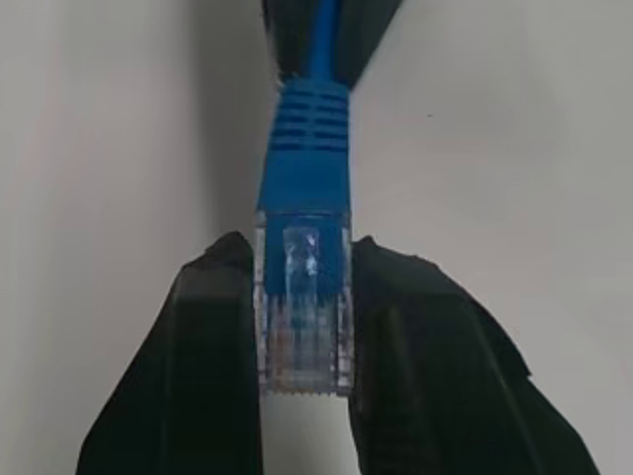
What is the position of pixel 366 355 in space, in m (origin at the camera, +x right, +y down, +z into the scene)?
(0.005, 0.012, 0.084)

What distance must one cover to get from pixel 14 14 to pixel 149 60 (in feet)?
0.14

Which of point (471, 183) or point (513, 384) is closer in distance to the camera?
point (513, 384)

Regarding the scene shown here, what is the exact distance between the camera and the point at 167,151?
180mm

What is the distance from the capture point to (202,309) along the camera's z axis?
0.08m

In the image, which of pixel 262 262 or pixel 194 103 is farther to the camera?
pixel 194 103

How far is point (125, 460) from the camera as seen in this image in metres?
0.06

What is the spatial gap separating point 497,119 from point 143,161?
8.1 cm

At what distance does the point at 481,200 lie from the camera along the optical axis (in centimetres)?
17.0

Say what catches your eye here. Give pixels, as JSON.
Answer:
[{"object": "blue ethernet cable", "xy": [307, 149]}]

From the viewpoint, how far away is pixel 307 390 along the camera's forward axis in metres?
0.09

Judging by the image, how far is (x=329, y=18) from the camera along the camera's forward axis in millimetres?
100

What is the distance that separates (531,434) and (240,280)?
3.3 centimetres

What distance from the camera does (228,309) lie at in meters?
0.08

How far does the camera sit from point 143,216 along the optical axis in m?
0.17

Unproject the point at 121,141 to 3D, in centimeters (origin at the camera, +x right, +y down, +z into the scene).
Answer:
(-4.6, -2.3, 18.2)

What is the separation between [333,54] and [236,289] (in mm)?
36

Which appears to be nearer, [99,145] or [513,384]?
[513,384]
